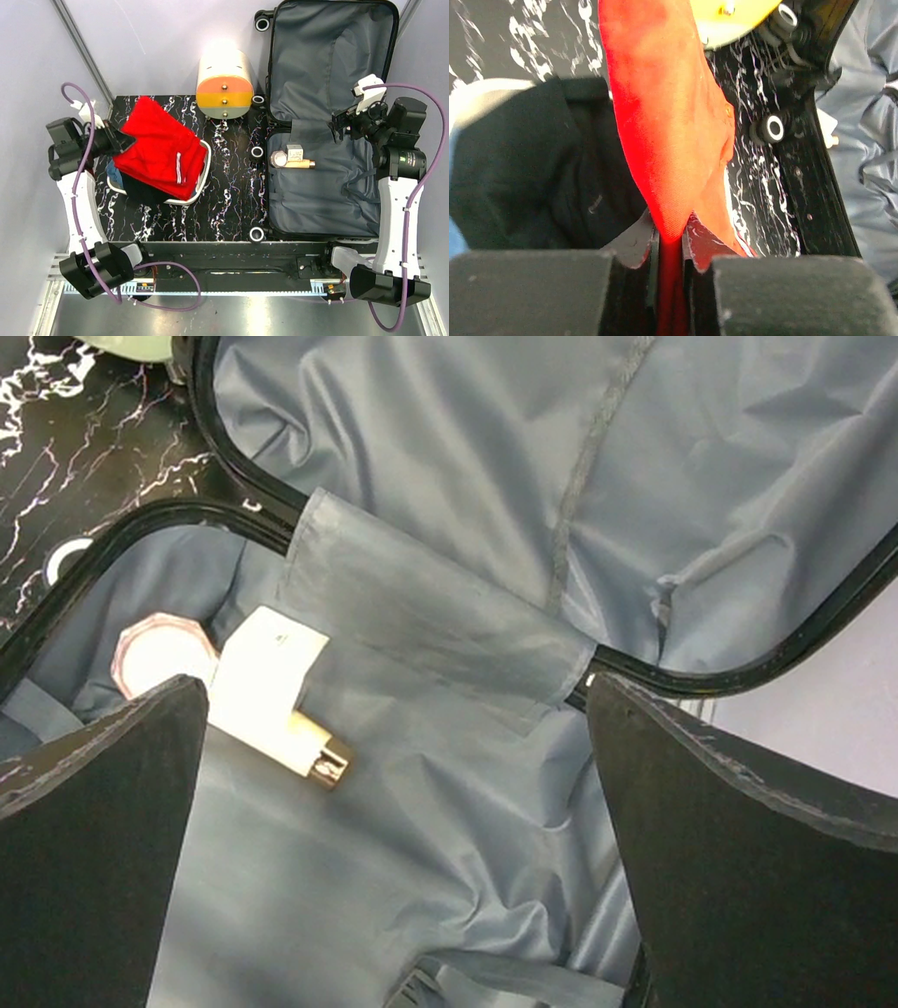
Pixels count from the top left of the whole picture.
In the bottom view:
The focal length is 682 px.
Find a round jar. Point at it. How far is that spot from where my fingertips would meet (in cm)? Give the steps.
Where the fingertips would meet: at (393, 691), depth ≈ 14.9 cm
Round jar: at (155, 659), depth ≈ 44.2 cm
Ahead = object depth − fingertip depth = 44.2 − 14.9 = 29.3 cm
Right of the fingertips ≈ -15.9 cm
Down from the fingertips ≈ 1.7 cm
Straight-line distance = √(ahead² + right² + down²) = √(29.3² + (-15.9)² + 1.7²) = 33.4 cm
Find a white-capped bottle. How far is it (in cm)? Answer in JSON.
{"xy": [267, 683], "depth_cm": 44.7}
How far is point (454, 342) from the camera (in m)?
0.434
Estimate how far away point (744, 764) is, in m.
0.091
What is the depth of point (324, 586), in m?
0.446
